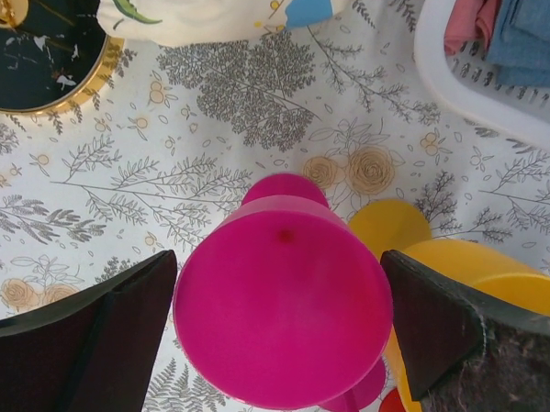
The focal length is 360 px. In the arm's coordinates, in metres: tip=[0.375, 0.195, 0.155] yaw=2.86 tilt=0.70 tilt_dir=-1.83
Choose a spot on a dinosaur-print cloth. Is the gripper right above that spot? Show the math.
Dinosaur-print cloth: pixel (170, 16)
Going straight down, the gripper lands at: (283, 202)
Error right in the picture ≈ -0.068 m
Error up in the picture ≈ 0.123 m
Picture right, in the arm's axes = (cos(yaw), sin(yaw)) = (cos(2.86), sin(2.86)) = (-0.961, 0.278)
Picture up, in the arm's axes = (-sin(yaw), cos(yaw)) = (-0.278, -0.961)
Move = error right · picture right + error up · picture up = -0.068 · (-0.961, 0.278) + 0.123 · (-0.278, -0.961) = (0.031, -0.137) m
New position = tip + move = (0.375, 0.195) + (0.031, -0.137) = (0.406, 0.058) m
Length of the move = √(0.031² + (-0.137)²) = 0.140 m
Lined up (within 0.02 m)? 0.140 ≥ 0.02, so no
